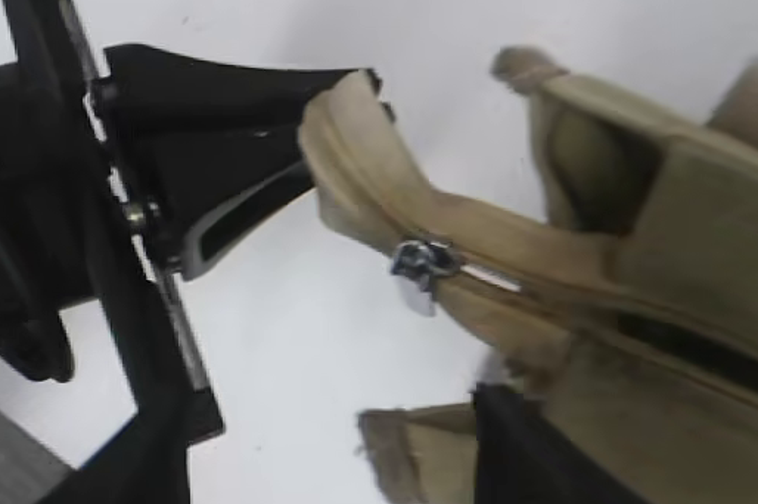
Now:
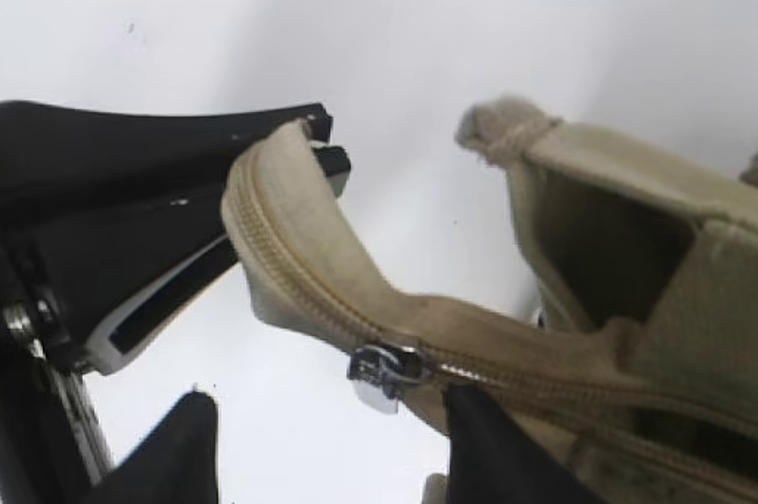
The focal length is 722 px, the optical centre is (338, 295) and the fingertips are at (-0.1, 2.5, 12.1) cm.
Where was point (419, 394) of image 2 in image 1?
[449, 294]
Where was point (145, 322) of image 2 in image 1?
[225, 232]
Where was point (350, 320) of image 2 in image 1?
[396, 221]
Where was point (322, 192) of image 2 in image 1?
[381, 120]
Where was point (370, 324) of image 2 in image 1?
[412, 226]
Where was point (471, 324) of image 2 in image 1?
[493, 225]
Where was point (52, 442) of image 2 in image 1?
[153, 321]
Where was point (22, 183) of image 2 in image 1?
[145, 106]
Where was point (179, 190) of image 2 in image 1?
[261, 125]
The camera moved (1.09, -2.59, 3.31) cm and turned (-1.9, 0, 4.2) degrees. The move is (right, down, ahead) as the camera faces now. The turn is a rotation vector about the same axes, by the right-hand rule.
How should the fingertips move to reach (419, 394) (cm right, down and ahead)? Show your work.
In image 1: (449, 294)
Lens distortion: small
Corrected for the turn = (449, 294) rotated by (1.9, 0, -4.2) degrees = (448, 262)
Shift in y = 262 − 394 = -132 px
Pixels from centre = 262 − 295 = -33 px
Depth = (focal length × move down − pixels from centre × move ahead) / shift = (722 × (-2.59) − (-33) × 3.31) / (-132) = (-1869.98 − (-109.23)) / (-132) = -1760.75 / (-132) = 13.3 cm
Right of the camera = (x − centre x) × depth / focal length = (419 − 338) × 13.3 / 722 = 1.5 cm
Down from the camera = (y − centre y) × depth / focal length = (394 − 295) × 13.3 / 722 = 1.8 cm
Offset = (right, down, depth) − fingertips = (1.5, 1.8, 13.3) − (-0.1, 2.5, 12.1) = (1.6, -0.7, 1.2) cm
Between the fingers? maybe
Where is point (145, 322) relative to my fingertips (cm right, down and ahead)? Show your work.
In image 1: (225, 232)
Lens distortion: small
Corrected for the turn = (225, 232) rotated by (1.9, 0, -4.2) degrees = (219, 216)
Shift in y = 216 − 322 = -106 px
Pixels from centre = 216 − 295 = -79 px
Depth = (focal length × move down − pixels from centre × move ahead) / shift = (722 × (-2.59) − (-79) × 3.31) / (-106) = (-1869.98 − (-261.49)) / (-106) = -1608.49 / (-106) = 15.2 cm
Right of the camera = (x − centre x) × depth / focal length = (145 − 338) × 15.2 / 722 = -4.1 cm
Down from the camera = (y − centre y) × depth / focal length = (322 − 295) × 15.2 / 722 = 0.6 cm
Offset = (right, down, depth) − fingertips = (-4.1, 0.6, 15.2) − (-0.1, 2.5, 12.1) = (-4.0, -1.9, 3.1) cm
Between the fingers? no
